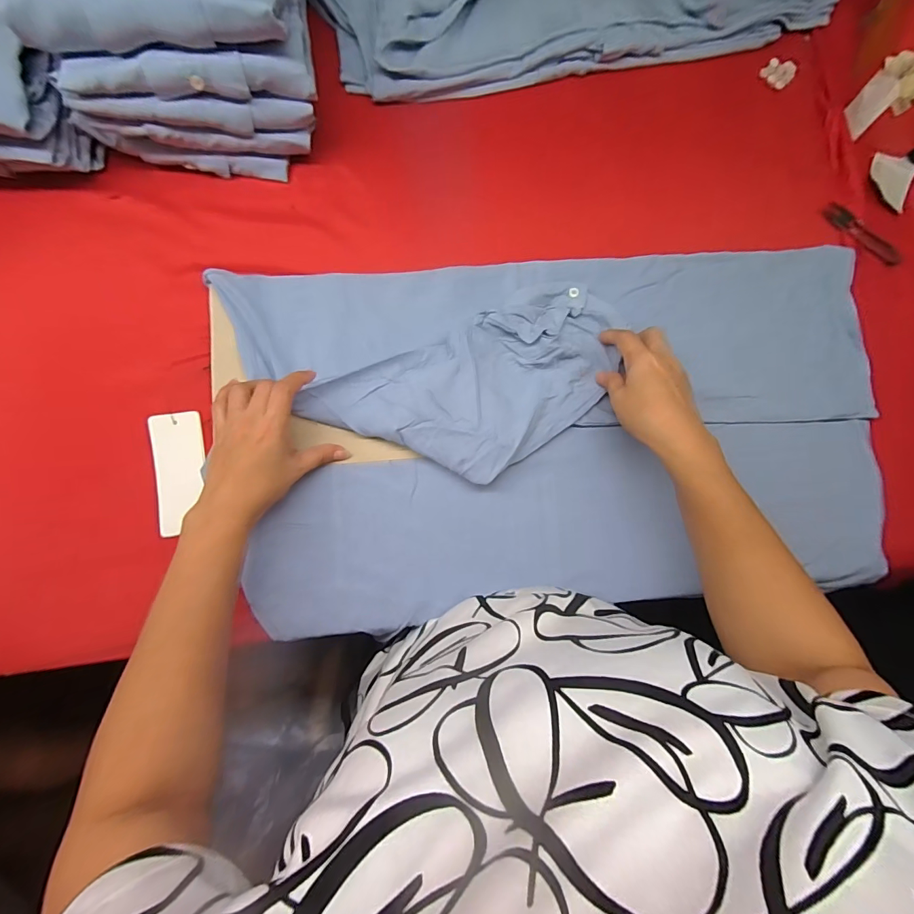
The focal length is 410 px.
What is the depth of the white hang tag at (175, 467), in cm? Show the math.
Edges: (163, 414), (177, 536)
Physical size ≈ 12.2 cm
Size in pixels = √((177 − 163)² + (536 − 414)²) = 123 px
Depth = focal length × physical size ÷ size in pixels = 410 × 12.2 ÷ 123 = 40.7 cm
